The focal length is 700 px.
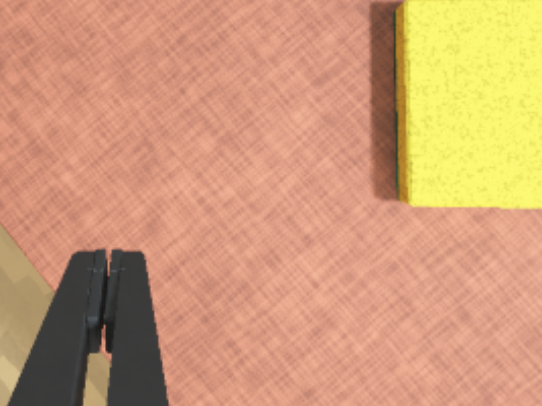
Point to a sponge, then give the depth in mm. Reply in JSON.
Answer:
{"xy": [471, 102], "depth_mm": 396}

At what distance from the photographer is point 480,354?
0.440 meters

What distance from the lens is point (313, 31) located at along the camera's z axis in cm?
42.3

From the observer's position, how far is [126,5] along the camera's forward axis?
0.418m

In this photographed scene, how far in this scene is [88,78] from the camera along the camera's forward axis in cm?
42.1

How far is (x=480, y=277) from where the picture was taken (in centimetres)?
43.6

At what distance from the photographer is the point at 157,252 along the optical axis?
43.0 cm

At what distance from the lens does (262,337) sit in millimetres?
435
